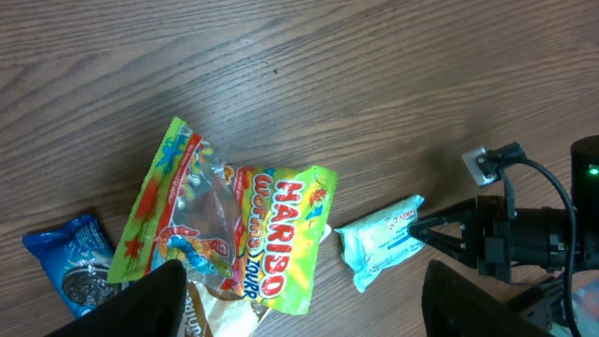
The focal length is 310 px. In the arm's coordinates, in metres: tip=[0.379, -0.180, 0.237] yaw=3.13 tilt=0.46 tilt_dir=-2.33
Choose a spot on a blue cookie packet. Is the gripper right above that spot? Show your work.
Blue cookie packet: at (73, 252)
Spot straight below the gripper: (231, 182)
Gap right in the image ≈ -0.135 m
Gap up in the image ≈ -0.064 m
Image right, in the arm's axes = (cos(yaw), sin(yaw)) = (cos(3.13), sin(3.13)) = (-1.000, 0.012)
Image up, in the arm's axes = (-sin(yaw), cos(yaw)) = (-0.012, -1.000)
Move = gap right × image right + gap up × image up = -0.135 × (-1.000, 0.012) + (-0.064) × (-0.012, -1.000) = (0.136, 0.062) m
Goal = tip + move = (0.379, -0.180) + (0.136, 0.062) = (0.515, -0.118) m
Distance to move = √(0.136² + 0.062²) = 0.149 m
Lined up (within 0.02 m)? 0.149 ≥ 0.02, so no
